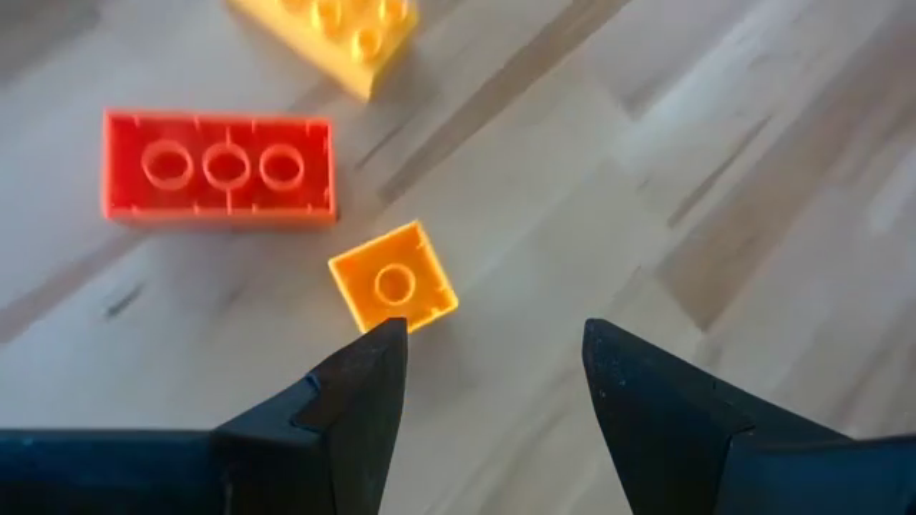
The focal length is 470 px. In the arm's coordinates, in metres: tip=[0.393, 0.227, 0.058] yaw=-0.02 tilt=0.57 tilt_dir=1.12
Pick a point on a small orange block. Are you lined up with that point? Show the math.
Small orange block: at (394, 281)
Spot straight below the gripper: (441, 341)
Gap right in the image ≈ -0.021 m
Gap up in the image ≈ 0.020 m
Image right, in the arm's axes = (cos(yaw), sin(yaw)) = (cos(-0.02), sin(-0.02)) = (1.000, -0.020)
Image up, in the arm's axes = (-sin(yaw), cos(yaw)) = (0.020, 1.000)
Move = gap right × image right + gap up × image up = -0.021 × (1.000, -0.020) + 0.020 × (0.020, 1.000) = (-0.021, 0.020) m
Goal = tip + move = (0.393, 0.227) + (-0.021, 0.020) = (0.372, 0.247) m
Length of the move = √((-0.021)² + 0.020²) = 0.029 m
Lined up (within 0.02 m)? 0.029 ≥ 0.02, so no
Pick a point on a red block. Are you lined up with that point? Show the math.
Red block: at (219, 166)
Spot straight below the gripper: (441, 341)
Gap right in the image ≈ -0.077 m
Gap up in the image ≈ 0.053 m
Image right, in the arm's axes = (cos(yaw), sin(yaw)) = (cos(-0.02), sin(-0.02)) = (1.000, -0.020)
Image up, in the arm's axes = (-sin(yaw), cos(yaw)) = (0.020, 1.000)
Move = gap right × image right + gap up × image up = -0.077 × (1.000, -0.020) + 0.053 × (0.020, 1.000) = (-0.076, 0.055) m
Goal = tip + move = (0.393, 0.227) + (-0.076, 0.055) = (0.317, 0.282) m
Length of the move = √((-0.076)² + 0.055²) = 0.094 m
Lined up (within 0.02 m)? 0.094 ≥ 0.02, so no
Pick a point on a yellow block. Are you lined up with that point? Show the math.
Yellow block: at (337, 30)
Spot straight below the gripper: (441, 341)
Gap right in the image ≈ -0.043 m
Gap up in the image ≈ 0.105 m
Image right, in the arm's axes = (cos(yaw), sin(yaw)) = (cos(-0.02), sin(-0.02)) = (1.000, -0.020)
Image up, in the arm's axes = (-sin(yaw), cos(yaw)) = (0.020, 1.000)
Move = gap right × image right + gap up × image up = -0.043 × (1.000, -0.020) + 0.105 × (0.020, 1.000) = (-0.041, 0.106) m
Goal = tip + move = (0.393, 0.227) + (-0.041, 0.106) = (0.352, 0.333) m
Length of the move = √((-0.041)² + 0.106²) = 0.114 m
Lined up (within 0.02 m)? 0.114 ≥ 0.02, so no
